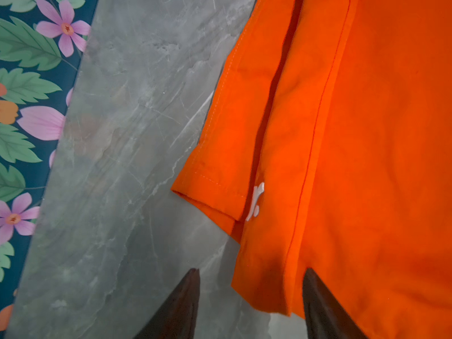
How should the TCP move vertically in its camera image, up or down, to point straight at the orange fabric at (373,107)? up
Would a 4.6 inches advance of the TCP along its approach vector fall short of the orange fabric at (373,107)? no
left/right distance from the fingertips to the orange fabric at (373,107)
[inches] right 3.4 inches
